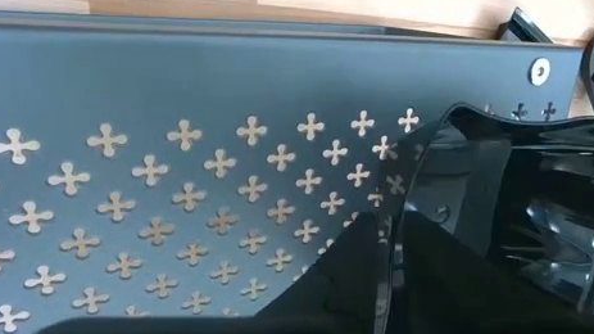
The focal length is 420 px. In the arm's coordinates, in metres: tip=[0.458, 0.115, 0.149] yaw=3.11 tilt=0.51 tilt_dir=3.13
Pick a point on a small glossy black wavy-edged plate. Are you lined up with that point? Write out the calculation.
Small glossy black wavy-edged plate: at (530, 202)
Going straight down, the gripper lands at: (354, 198)
Offset right in the picture ≈ 0.058 m
Offset up in the picture ≈ -0.007 m
Picture right, in the arm's axes = (cos(yaw), sin(yaw)) = (cos(3.11), sin(3.11)) = (-1.000, 0.032)
Picture up, in the arm's axes = (-sin(yaw), cos(yaw)) = (-0.032, -1.000)
Move = offset right * picture right + offset up * picture up = 0.058 * (-1.000, 0.032) + (-0.007) * (-0.032, -1.000) = (-0.058, 0.009) m
New position = tip + move = (0.458, 0.115) + (-0.058, 0.009) = (0.400, 0.124) m
Length of the move = sqrt((-0.058)^2 + 0.009^2) = 0.059 m
Lined up (within 0.02 m)? 0.059 >= 0.02, so no
